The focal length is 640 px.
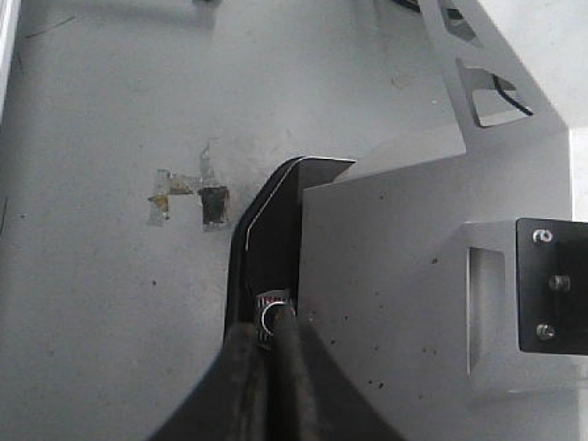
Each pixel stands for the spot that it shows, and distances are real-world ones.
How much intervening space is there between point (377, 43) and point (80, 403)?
809 millimetres

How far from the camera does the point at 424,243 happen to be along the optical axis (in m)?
0.630

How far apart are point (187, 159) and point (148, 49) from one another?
210mm

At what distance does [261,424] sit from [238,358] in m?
0.013

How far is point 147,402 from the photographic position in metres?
1.002

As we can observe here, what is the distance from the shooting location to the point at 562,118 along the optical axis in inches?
19.00

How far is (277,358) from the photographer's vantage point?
0.105 meters

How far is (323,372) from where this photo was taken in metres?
0.094

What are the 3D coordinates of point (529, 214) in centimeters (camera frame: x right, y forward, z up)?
(18.4, 51.0, 0.5)

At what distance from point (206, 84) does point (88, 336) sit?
472mm

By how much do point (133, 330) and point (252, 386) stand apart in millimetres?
974

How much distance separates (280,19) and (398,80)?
0.245 metres

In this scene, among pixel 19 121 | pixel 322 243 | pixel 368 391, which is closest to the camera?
pixel 368 391

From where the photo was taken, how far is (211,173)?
1101 mm

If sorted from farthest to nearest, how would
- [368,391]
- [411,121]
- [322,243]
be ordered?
[411,121], [322,243], [368,391]

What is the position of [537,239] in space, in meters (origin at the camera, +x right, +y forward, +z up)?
(0.133, 0.357, -0.010)

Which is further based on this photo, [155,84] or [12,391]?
[155,84]

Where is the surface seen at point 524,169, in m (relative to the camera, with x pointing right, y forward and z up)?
(0.184, 0.523, 0.040)

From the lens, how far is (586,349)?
1.143 feet

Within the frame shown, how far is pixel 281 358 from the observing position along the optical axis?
10.2cm

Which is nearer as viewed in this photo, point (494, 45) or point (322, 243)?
point (494, 45)

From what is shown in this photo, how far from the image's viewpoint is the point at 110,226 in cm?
105.3

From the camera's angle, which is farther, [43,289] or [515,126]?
[43,289]
